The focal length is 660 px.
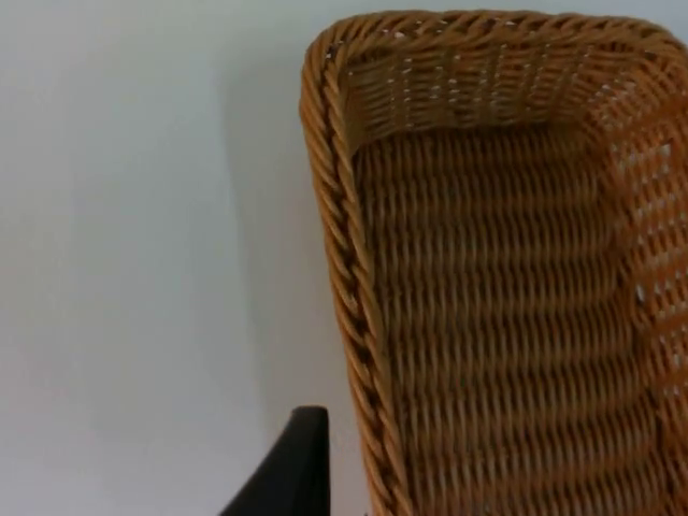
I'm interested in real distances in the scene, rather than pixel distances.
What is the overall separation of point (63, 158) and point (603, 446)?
0.910 ft

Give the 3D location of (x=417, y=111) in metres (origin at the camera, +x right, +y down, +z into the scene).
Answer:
(0.032, -0.074, 0.309)

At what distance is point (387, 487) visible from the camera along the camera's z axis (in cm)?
23.0

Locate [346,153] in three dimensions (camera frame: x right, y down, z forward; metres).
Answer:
(-0.001, -0.045, 0.252)

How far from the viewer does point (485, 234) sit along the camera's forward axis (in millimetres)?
316

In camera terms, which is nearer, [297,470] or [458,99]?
[297,470]

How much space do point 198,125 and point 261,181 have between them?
4.0 centimetres

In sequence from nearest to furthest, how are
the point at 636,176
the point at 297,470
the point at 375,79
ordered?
the point at 297,470 → the point at 375,79 → the point at 636,176

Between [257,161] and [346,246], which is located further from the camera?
[257,161]

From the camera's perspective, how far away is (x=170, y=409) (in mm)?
276

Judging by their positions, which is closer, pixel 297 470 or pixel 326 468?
pixel 297 470

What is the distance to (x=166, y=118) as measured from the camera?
0.308 m

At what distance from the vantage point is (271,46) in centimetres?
33.0

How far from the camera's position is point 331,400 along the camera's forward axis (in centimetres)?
29.1

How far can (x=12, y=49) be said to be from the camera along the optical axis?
0.987 feet

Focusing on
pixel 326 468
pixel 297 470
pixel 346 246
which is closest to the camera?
pixel 297 470

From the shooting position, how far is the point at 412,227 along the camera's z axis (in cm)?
31.0

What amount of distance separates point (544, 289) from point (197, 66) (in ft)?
0.652

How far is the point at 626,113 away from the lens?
1.071 ft

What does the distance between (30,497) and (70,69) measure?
0.610 ft

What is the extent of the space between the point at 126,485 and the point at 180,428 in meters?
0.029

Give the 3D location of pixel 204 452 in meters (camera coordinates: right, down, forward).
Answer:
(-0.059, 0.075, 0.274)
